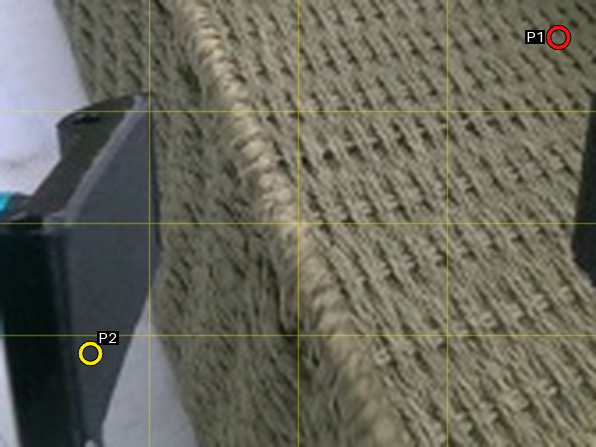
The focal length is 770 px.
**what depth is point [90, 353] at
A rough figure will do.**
Approx. 8 cm.

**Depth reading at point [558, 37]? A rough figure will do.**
Approx. 34 cm.

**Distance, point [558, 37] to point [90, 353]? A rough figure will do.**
Approx. 31 cm.

